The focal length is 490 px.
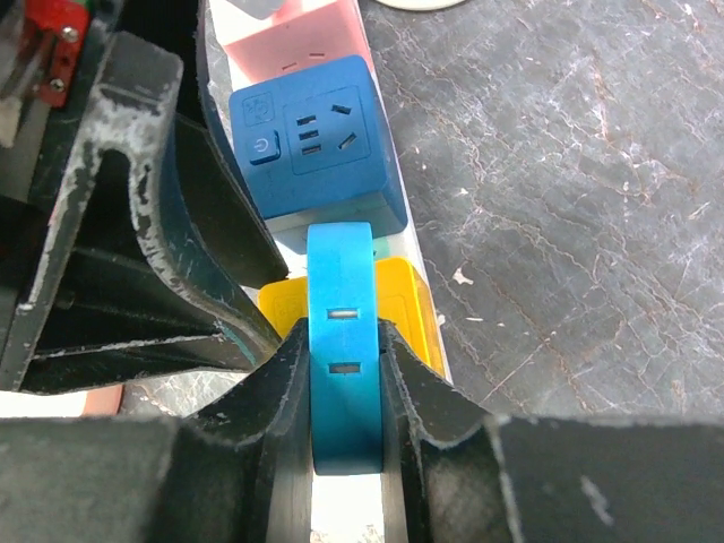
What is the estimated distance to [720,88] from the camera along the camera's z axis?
0.790 ft

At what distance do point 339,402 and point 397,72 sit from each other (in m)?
0.24

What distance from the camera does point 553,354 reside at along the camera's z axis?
23.7 centimetres

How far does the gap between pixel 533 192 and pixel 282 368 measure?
0.638 feet

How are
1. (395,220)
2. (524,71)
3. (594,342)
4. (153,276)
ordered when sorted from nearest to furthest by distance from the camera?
(153,276)
(395,220)
(594,342)
(524,71)

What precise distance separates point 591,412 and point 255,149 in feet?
0.63

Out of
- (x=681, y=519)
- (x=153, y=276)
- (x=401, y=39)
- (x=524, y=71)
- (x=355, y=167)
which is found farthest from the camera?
(x=401, y=39)

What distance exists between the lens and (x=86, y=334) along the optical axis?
122mm

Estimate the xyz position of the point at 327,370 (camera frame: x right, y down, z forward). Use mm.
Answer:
(-7, 20, 101)

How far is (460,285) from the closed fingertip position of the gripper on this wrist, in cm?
11.9

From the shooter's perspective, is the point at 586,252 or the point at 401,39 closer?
the point at 586,252

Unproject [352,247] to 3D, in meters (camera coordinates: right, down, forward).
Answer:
(-0.002, -0.006, 0.120)

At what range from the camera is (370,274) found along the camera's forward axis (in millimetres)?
118

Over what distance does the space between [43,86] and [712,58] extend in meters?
0.29

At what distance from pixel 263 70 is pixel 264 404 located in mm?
178

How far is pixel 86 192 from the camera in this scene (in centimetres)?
7.3

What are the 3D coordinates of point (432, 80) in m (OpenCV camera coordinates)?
(0.040, -0.109, 0.279)

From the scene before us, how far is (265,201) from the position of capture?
0.19 meters

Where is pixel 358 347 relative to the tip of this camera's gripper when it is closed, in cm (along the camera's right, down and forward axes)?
(0.4, 0.0, -3.7)

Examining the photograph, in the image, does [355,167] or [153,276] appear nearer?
[153,276]

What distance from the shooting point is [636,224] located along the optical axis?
0.784ft

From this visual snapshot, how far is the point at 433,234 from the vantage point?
26.2 cm

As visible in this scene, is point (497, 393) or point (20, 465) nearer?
point (20, 465)

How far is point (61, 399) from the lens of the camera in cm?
28.0

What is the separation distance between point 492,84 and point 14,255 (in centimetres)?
24.6

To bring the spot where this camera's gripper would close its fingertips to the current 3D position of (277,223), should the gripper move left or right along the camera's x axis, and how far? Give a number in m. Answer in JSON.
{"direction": "left", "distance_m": 0.029}

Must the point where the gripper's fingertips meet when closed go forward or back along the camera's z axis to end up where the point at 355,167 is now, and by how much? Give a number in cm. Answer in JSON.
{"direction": "forward", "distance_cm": 3.3}
